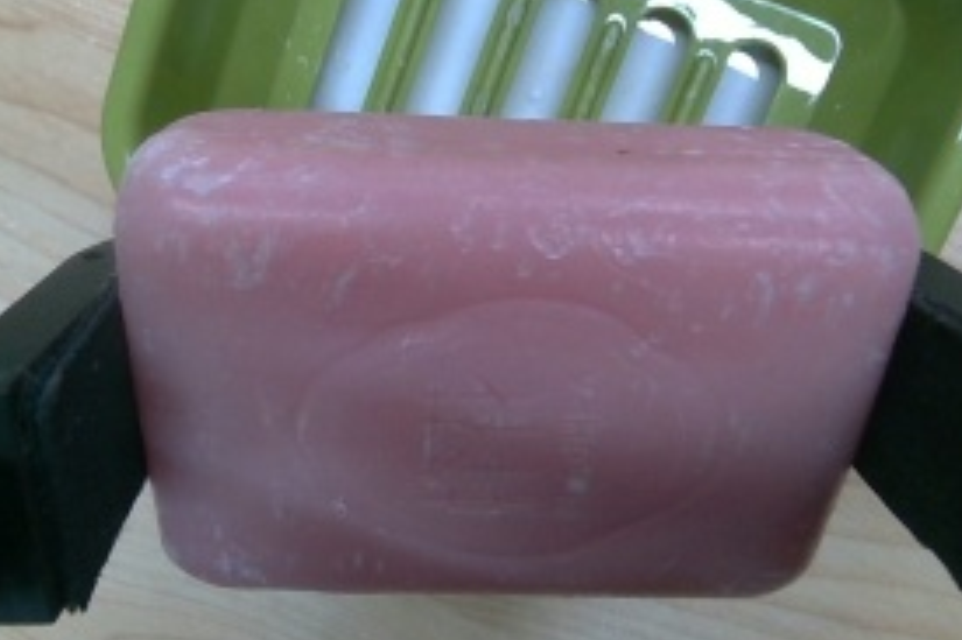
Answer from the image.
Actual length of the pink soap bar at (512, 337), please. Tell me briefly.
close to 2.8 inches
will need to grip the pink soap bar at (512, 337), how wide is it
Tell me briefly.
About 1.9 inches, judging by the image.
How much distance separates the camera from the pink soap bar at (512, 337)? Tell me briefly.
Depth: 2.7 inches.
